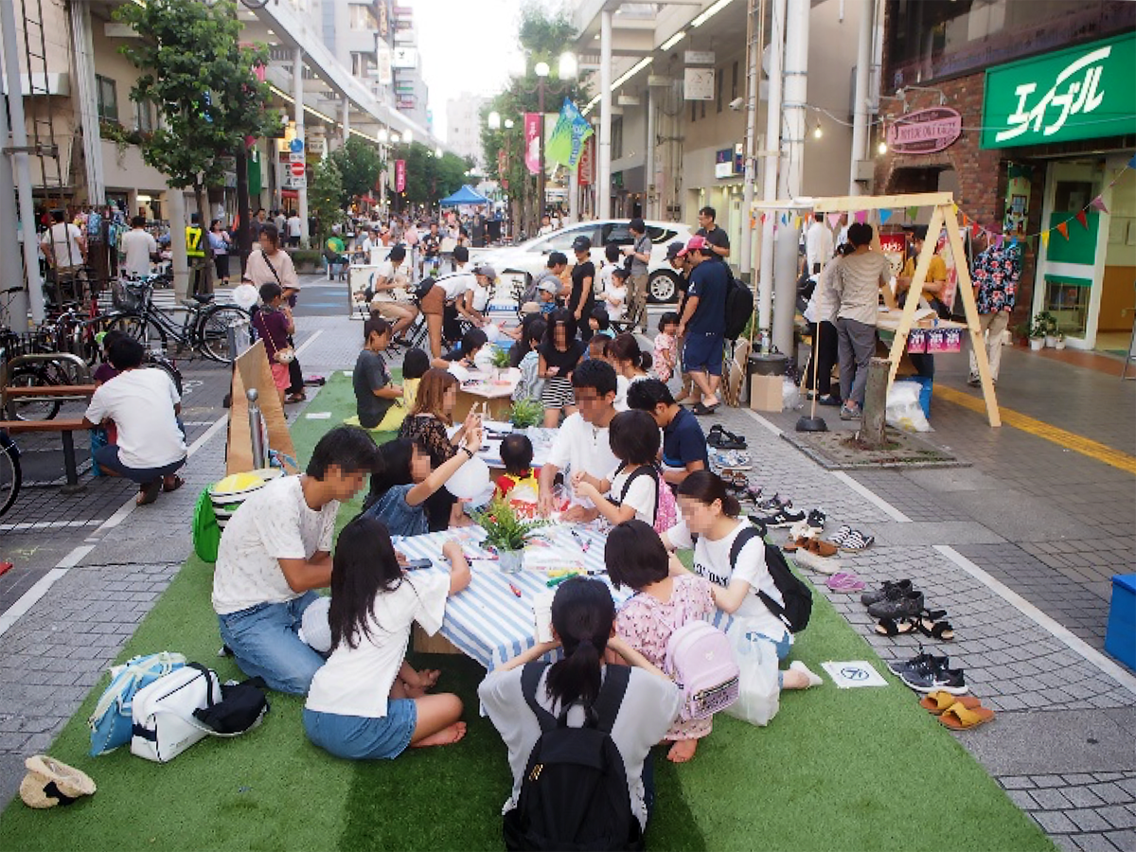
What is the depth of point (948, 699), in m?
4.797
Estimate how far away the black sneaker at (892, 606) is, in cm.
580.9
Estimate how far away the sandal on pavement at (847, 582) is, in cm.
628.9
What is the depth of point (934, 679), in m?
4.996
